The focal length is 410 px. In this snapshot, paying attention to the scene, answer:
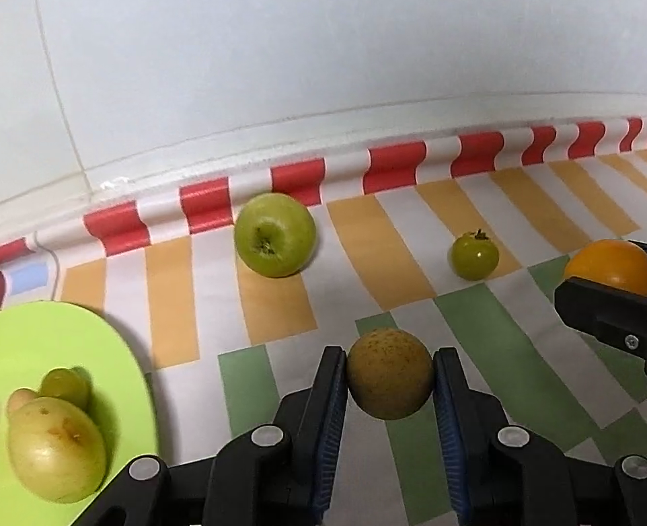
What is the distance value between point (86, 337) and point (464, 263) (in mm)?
226

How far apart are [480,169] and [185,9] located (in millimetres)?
259

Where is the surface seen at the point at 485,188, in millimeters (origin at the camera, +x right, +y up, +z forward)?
(129, 61, 309)

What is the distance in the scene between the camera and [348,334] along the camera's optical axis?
0.221 metres

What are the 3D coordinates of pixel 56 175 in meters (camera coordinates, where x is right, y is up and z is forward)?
(-0.198, 0.060, 0.251)

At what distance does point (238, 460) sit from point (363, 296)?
0.172 m

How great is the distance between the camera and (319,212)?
0.297m

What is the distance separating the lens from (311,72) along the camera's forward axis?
10.21 inches

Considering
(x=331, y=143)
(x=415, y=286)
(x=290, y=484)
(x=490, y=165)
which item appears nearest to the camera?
(x=290, y=484)

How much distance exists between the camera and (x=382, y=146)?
28.7 centimetres

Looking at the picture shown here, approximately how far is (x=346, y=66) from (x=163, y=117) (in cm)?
13.0

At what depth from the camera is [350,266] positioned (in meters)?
0.257

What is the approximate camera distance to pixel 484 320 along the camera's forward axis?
21.8 cm

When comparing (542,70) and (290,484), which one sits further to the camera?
(542,70)

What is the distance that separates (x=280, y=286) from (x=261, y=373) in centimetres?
6.0

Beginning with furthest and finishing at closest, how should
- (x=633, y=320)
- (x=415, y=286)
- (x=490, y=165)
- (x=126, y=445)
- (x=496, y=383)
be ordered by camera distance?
(x=490, y=165) → (x=415, y=286) → (x=496, y=383) → (x=126, y=445) → (x=633, y=320)

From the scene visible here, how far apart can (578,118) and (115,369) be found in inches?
16.55

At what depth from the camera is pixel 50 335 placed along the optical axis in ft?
0.699

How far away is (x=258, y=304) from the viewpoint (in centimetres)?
24.0

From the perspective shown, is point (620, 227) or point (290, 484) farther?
point (620, 227)

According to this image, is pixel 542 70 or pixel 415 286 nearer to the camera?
pixel 415 286

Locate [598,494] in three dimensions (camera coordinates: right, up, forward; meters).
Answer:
(0.049, -0.045, 0.056)

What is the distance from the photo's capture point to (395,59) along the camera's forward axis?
26.6cm
